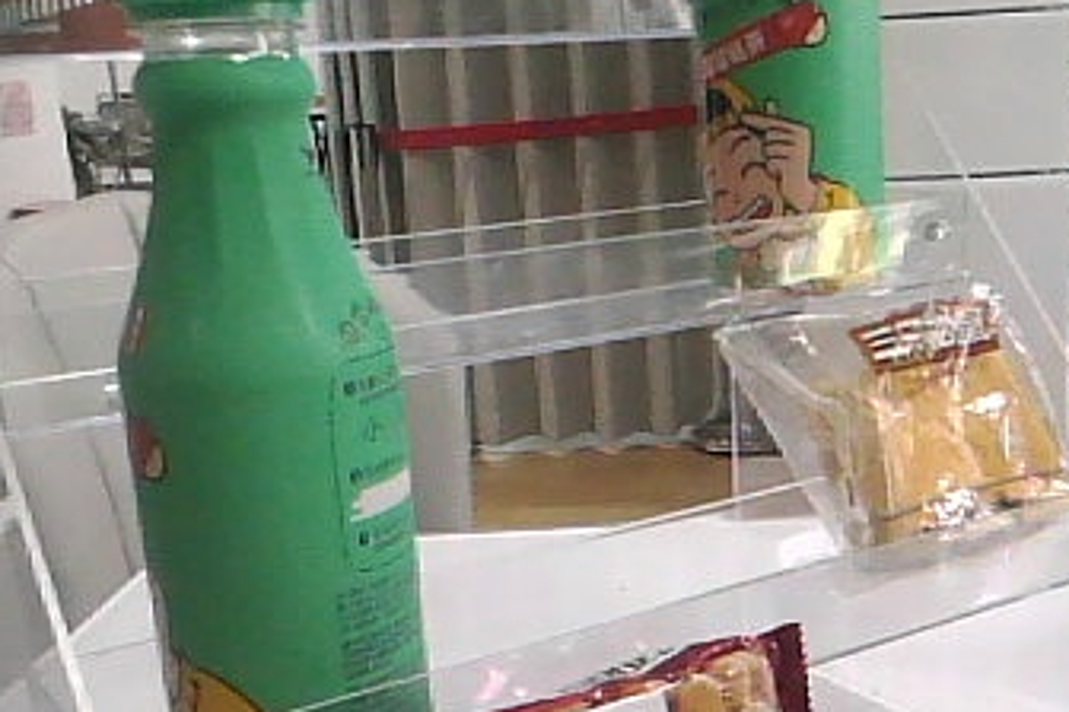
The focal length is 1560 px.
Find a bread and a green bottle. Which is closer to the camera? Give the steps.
Bread: at (946, 414), depth ≈ 51.3 cm
Green bottle: at (265, 443), depth ≈ 36.0 cm
Compare the depths: 36.0 < 51.3
Closer to the camera: green bottle
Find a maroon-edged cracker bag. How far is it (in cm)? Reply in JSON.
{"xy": [707, 707], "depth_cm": 39.3}
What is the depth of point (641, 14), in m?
0.58
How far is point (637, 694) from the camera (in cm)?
38.4
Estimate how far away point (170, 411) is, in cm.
36.0
